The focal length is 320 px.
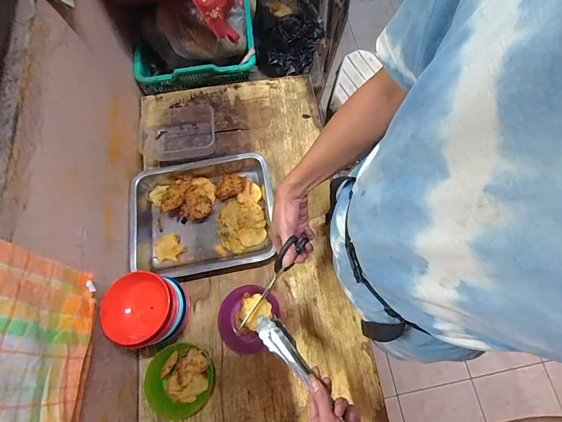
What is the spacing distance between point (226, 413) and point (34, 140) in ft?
1.76

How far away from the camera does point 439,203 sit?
0.24 meters

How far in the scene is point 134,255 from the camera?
26.49 inches

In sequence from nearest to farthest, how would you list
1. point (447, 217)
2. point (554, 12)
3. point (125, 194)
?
point (554, 12)
point (447, 217)
point (125, 194)

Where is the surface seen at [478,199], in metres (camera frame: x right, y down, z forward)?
(0.136, -0.008, 0.210)

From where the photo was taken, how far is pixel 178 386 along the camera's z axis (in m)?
0.60

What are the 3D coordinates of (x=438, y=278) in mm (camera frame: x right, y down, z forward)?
(136, 58, 267)

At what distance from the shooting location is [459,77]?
21.6 cm

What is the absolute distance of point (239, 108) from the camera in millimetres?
804

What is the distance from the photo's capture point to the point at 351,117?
1.525ft

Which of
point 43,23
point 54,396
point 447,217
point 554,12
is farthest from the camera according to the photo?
point 43,23

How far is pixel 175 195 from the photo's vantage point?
689mm

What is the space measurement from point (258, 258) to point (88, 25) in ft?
1.80

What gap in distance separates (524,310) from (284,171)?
58.1 cm

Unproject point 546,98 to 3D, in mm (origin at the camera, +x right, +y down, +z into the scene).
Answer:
(144, -61, 159)

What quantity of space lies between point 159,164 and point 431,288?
2.152ft

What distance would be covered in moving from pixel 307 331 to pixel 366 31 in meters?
1.85

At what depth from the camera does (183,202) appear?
0.68 meters

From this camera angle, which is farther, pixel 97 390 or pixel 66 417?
pixel 97 390

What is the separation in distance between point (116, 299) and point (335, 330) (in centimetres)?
39.0

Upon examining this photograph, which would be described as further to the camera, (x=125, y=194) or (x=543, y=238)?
(x=125, y=194)

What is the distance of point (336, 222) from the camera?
19.34 inches

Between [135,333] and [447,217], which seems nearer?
[447,217]
